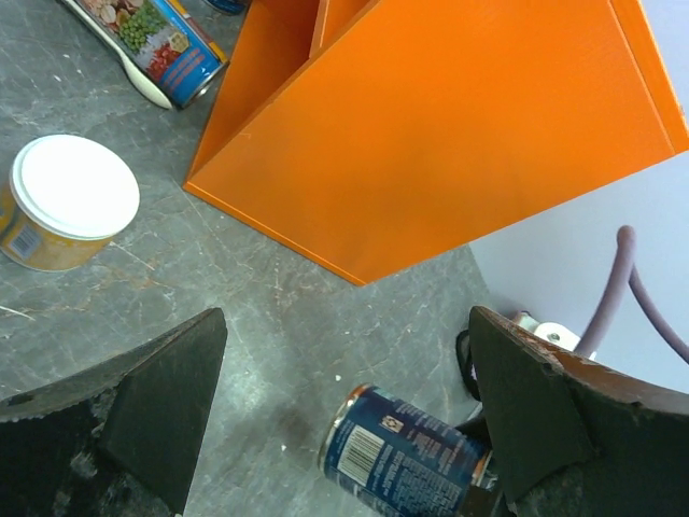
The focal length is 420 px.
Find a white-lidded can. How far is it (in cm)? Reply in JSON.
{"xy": [70, 193], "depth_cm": 24.1}
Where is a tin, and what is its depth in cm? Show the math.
Pixel: (405, 463)
Endpoints: (332, 424), (464, 496)
Size in pixels = √((464 − 332)² + (496 − 424)²) = 150 px
True size ≈ 10.4 cm
Depth = focal length × true size ÷ size in pixels = 420 × 10.4 ÷ 150 = 29.1 cm
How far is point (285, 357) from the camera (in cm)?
40.4
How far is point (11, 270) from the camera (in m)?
0.27
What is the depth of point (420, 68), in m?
0.27
